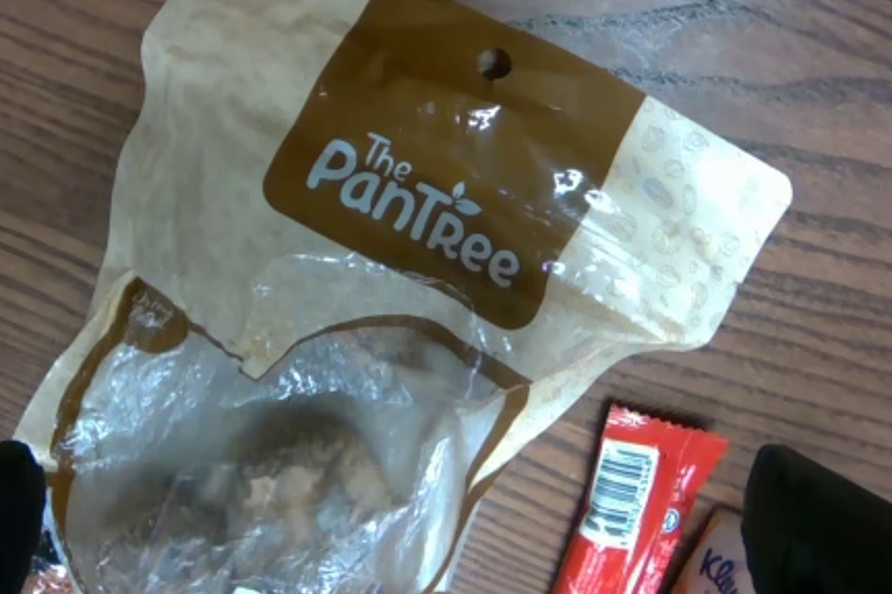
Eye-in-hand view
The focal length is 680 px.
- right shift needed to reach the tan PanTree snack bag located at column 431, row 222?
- Yes
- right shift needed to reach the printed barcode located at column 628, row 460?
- Yes
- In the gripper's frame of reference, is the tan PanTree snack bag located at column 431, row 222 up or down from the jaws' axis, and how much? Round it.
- The vertical component of the tan PanTree snack bag located at column 431, row 222's offset from the gripper axis, in the wrist image, is 1 cm up.
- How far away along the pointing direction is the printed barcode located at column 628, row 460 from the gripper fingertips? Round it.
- Along where the gripper points, the separation between its tips and the printed barcode located at column 628, row 460 is 7 cm.
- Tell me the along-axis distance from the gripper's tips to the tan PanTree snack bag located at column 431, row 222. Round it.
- Ignoring sideways offset, the tan PanTree snack bag located at column 431, row 222 is ahead of the fingertips along the approach axis by 7 cm.
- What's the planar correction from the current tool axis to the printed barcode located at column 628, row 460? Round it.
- The sideways and vertical offset from the gripper's axis to the printed barcode located at column 628, row 460 is 7 cm right and 7 cm down.
